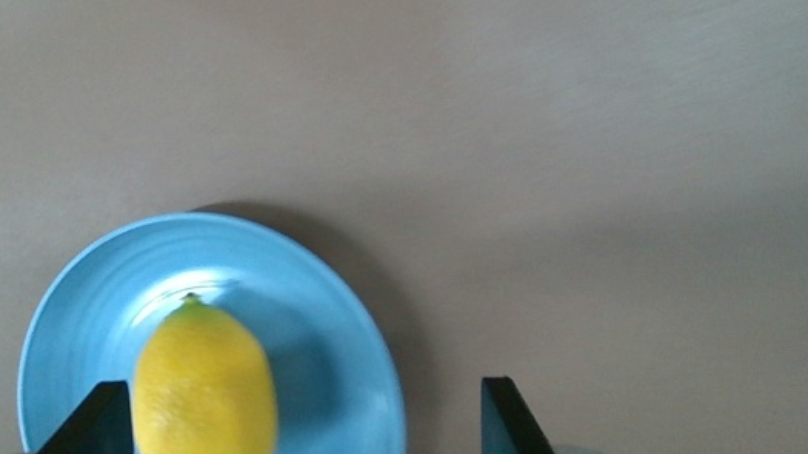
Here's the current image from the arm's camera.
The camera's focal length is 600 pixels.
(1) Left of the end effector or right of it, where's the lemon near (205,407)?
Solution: My answer: left.
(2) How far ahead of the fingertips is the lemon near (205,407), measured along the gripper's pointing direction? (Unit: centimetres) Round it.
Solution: 8 cm forward.
